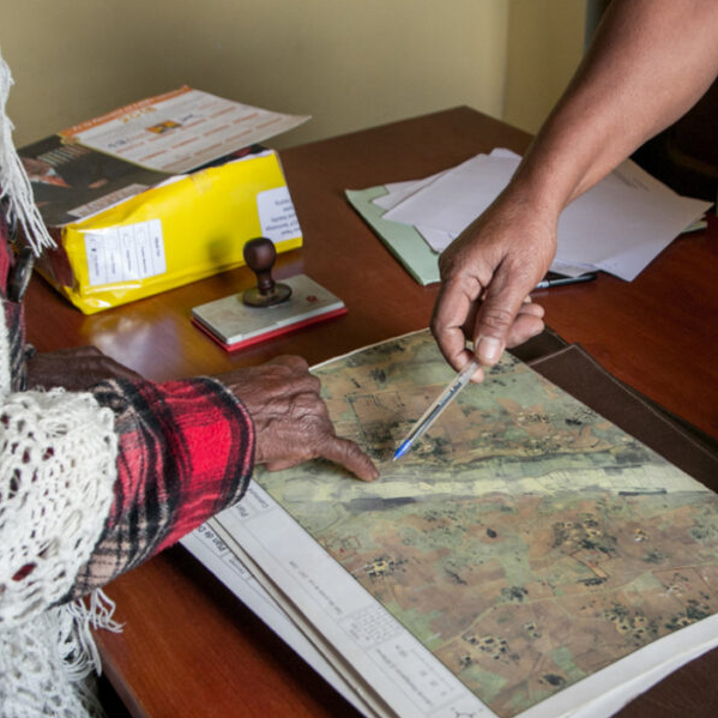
[request] Please tell me how long the stack of white paper is. Answer in m.
[reply] I'd say 0.327 m.
